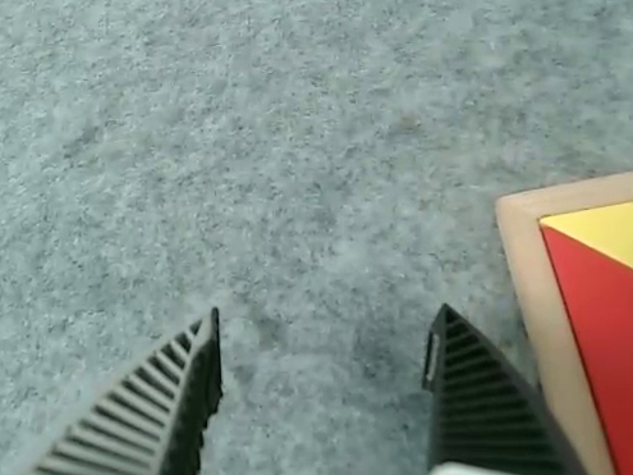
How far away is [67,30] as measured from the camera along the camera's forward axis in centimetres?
27.4

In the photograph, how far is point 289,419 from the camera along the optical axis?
0.163 meters

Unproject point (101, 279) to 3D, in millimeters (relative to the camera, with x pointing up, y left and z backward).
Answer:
(-15, 77, -203)

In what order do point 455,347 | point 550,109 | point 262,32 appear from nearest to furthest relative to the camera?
point 455,347, point 550,109, point 262,32

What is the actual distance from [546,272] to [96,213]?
159 millimetres

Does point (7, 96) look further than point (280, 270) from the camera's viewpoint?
Yes

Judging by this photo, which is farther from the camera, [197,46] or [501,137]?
[197,46]

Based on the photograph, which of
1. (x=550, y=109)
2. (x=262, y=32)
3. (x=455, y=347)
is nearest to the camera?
(x=455, y=347)

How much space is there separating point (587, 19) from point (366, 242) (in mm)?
101

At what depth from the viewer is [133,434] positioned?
9.3cm

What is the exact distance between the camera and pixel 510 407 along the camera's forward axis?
0.096m

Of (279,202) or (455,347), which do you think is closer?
(455,347)

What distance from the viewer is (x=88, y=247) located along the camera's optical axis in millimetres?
210

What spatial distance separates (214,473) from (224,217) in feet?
0.272

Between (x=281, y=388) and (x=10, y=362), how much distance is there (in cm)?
10.0

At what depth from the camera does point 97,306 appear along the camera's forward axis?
198 mm

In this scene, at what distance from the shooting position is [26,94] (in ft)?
0.852

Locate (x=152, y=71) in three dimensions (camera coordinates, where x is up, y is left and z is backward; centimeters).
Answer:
(7.2, 7.1, -24.5)

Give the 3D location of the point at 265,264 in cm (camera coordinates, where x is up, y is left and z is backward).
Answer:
(-0.9, 1.7, -18.8)

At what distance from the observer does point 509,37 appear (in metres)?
0.198

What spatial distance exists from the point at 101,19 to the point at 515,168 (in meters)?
0.205

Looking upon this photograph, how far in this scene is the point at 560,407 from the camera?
136 millimetres

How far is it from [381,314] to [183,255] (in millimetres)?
73
